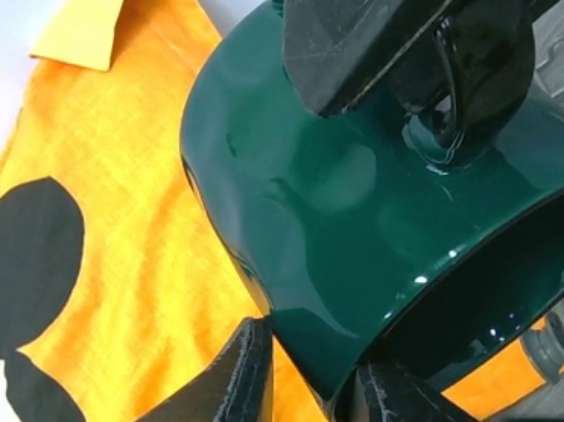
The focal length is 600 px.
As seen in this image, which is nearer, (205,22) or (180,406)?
(180,406)

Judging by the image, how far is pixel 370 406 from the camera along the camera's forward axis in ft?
0.29

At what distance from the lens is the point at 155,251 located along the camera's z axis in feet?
1.32

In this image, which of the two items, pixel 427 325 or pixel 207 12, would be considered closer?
pixel 427 325

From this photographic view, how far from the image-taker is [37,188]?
0.46 m

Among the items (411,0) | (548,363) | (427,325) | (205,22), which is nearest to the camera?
(411,0)

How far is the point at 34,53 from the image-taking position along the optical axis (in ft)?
1.61

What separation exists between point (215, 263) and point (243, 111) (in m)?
0.26

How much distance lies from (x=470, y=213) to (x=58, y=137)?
0.41m

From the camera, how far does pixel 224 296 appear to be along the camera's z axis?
0.38m

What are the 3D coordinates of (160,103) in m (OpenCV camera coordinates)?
(-0.087, -0.077, 0.447)

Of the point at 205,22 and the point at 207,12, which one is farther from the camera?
the point at 207,12

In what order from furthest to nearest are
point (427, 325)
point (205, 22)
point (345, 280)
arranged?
point (205, 22), point (427, 325), point (345, 280)

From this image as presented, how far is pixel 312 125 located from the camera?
123 mm

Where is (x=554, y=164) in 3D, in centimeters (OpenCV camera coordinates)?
(5.1, -0.9, 11.0)

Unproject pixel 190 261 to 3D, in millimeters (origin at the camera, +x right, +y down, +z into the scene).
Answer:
(-59, 34, 391)

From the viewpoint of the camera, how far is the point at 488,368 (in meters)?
0.35

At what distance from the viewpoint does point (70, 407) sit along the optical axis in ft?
1.33

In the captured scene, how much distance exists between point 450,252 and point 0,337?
433mm

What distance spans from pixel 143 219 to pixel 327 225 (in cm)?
31.3

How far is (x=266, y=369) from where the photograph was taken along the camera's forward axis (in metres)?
0.11

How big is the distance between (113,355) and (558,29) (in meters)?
0.38

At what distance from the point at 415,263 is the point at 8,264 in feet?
1.40
